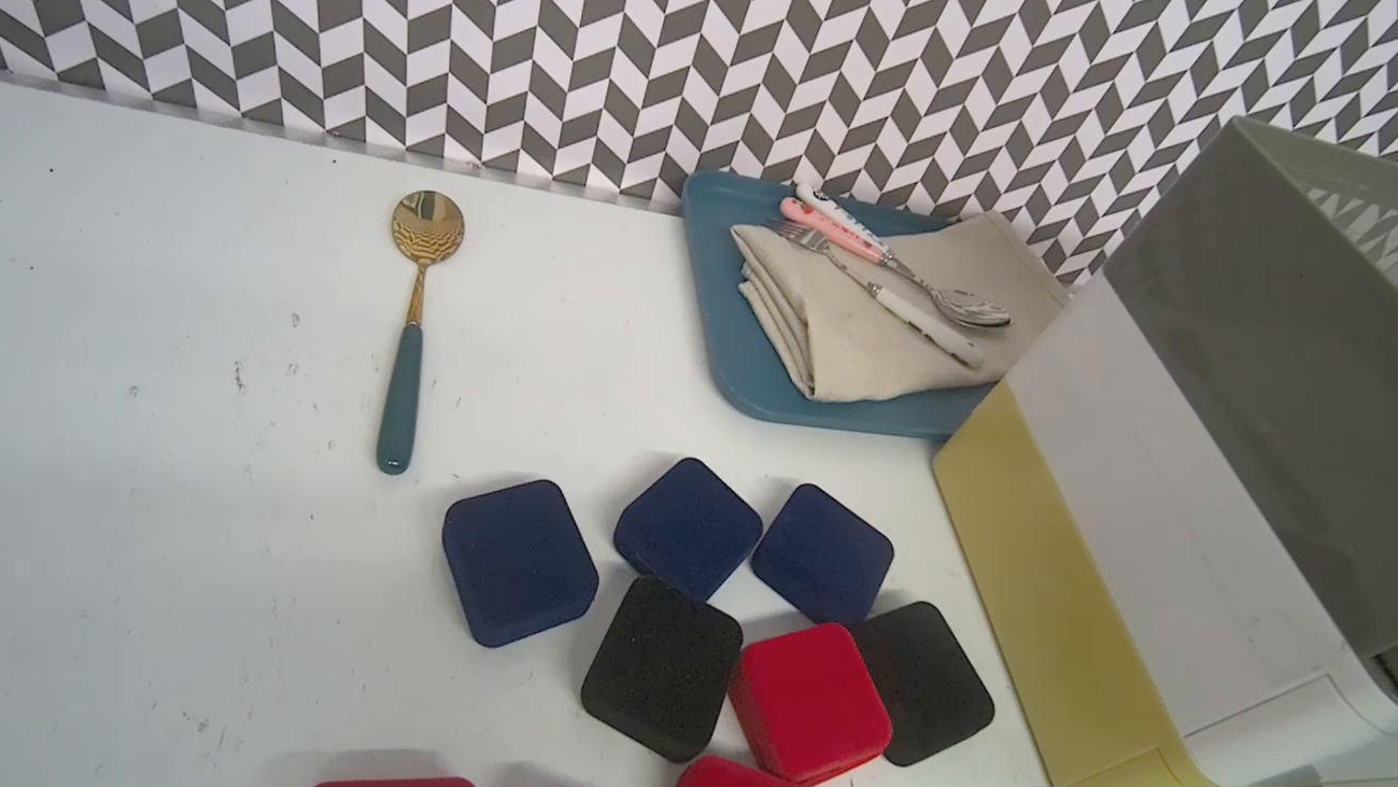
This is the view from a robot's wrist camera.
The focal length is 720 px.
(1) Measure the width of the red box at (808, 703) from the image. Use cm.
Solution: I'd estimate 6.1 centimeters.
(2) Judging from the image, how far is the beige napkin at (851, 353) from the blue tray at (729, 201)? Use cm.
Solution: Approximately 15.3 centimeters.
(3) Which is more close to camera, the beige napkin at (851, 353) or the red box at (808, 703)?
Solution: The red box, by the look of it.
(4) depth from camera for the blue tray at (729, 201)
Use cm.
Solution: 52.5 centimeters, roughly.
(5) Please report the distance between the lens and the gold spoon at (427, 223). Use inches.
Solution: Depth: 17.8 inches.
